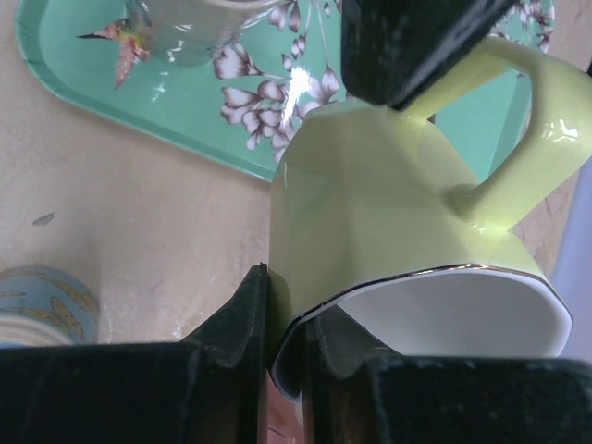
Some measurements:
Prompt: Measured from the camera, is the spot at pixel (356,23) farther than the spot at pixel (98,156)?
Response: No

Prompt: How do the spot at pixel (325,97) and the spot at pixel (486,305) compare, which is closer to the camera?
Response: spot at pixel (486,305)

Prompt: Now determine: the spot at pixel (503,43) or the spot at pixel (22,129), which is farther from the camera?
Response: spot at pixel (22,129)

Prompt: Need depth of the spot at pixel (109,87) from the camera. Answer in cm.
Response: 28.1

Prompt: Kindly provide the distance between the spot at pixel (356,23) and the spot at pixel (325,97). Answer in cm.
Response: 30.3

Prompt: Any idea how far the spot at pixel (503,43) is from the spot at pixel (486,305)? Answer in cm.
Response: 7.4

